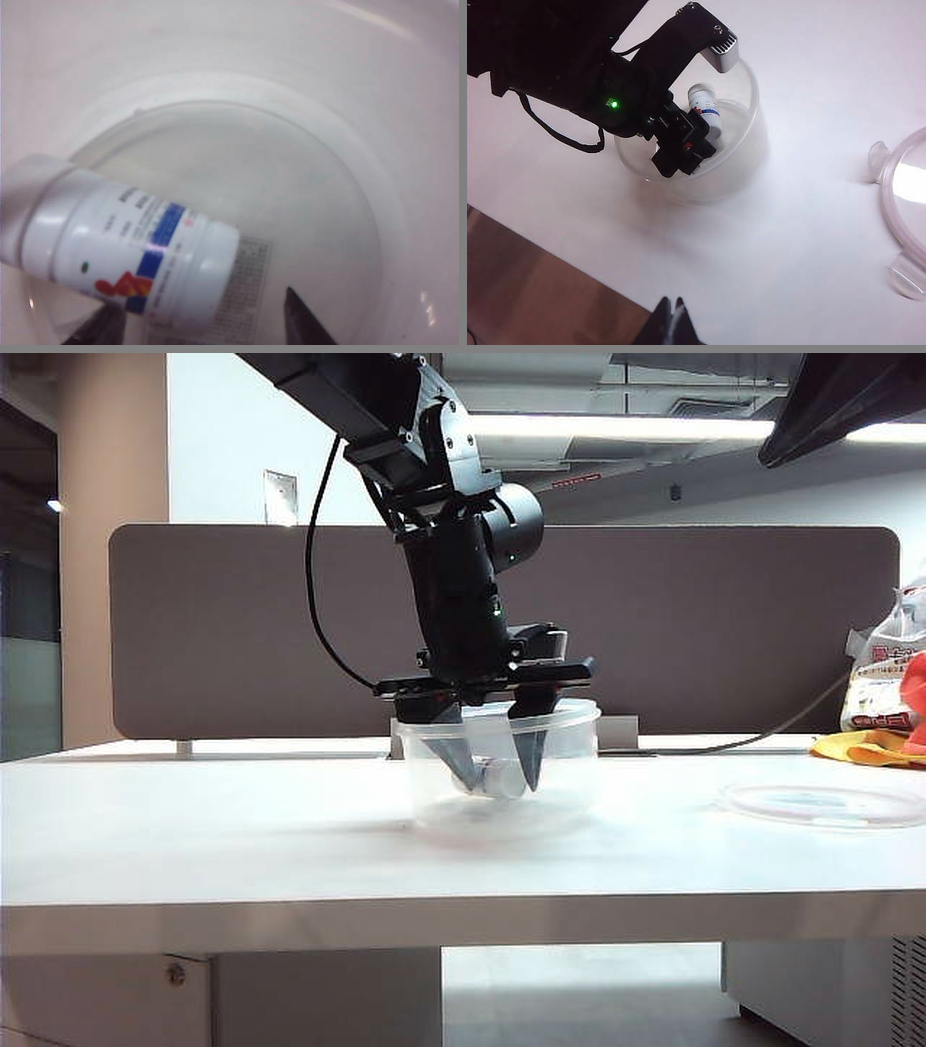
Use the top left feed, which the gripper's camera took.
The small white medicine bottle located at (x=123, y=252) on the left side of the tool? Yep.
